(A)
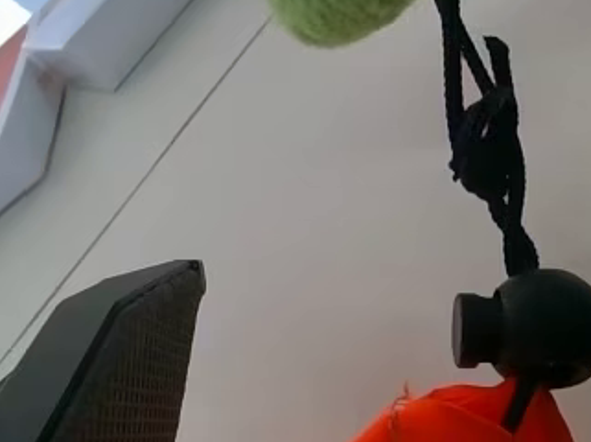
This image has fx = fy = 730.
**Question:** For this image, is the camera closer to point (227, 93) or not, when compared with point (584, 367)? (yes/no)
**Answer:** no

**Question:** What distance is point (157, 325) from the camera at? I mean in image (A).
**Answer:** approx. 8.5 cm

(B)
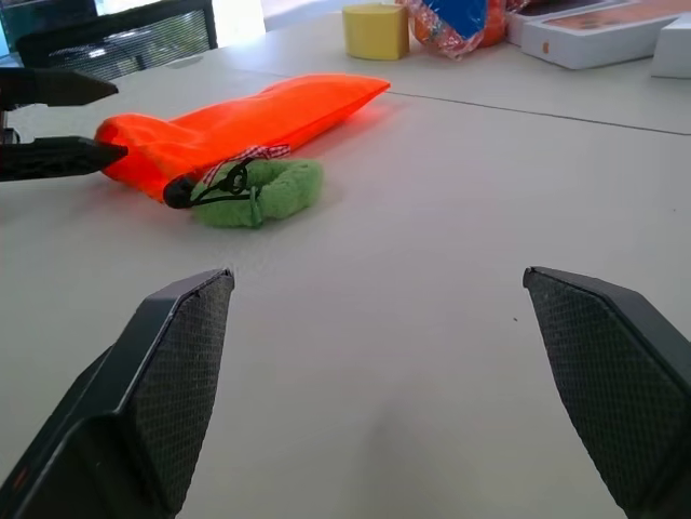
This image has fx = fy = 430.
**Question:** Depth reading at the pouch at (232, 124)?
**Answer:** approx. 29.4 cm

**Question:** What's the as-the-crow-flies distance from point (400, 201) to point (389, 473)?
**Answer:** approx. 14.6 cm

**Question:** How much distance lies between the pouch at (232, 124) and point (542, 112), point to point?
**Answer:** approx. 21.4 cm

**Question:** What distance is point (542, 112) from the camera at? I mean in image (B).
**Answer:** approx. 29.2 cm

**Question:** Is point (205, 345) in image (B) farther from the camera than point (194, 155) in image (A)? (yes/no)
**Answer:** no

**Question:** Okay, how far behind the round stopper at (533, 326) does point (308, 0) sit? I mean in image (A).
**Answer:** approx. 3.6 cm

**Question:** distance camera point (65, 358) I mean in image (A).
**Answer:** approx. 7.0 cm

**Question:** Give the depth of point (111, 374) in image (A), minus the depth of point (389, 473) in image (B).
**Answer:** -4.4 cm

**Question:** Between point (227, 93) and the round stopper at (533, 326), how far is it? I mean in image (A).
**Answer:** approx. 22.8 cm

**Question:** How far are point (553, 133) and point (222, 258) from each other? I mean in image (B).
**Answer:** approx. 21.4 cm

